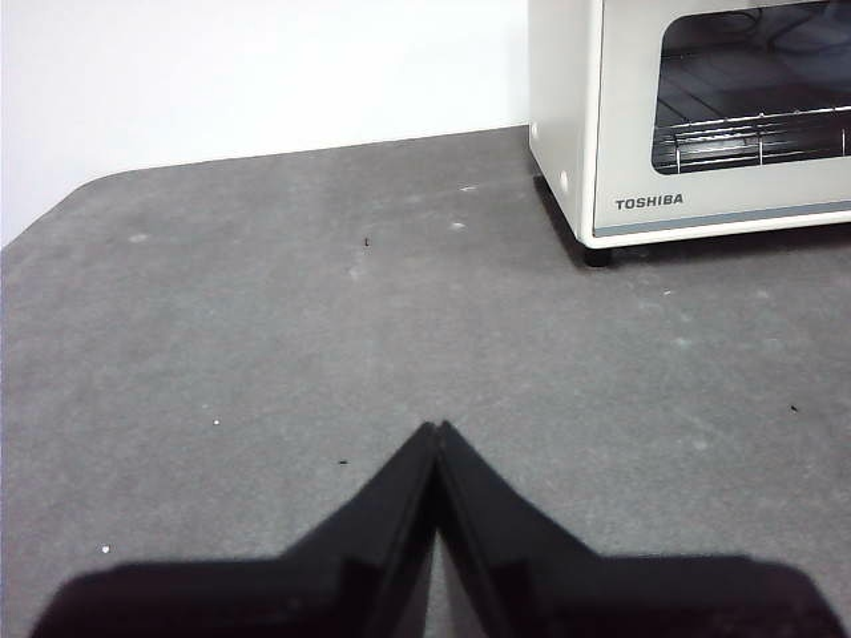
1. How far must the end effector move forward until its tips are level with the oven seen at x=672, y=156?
0.266 meters.
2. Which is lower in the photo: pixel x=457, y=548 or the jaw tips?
Pixel x=457, y=548.
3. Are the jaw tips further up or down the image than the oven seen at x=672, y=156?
Down.
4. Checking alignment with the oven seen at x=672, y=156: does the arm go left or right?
Right.
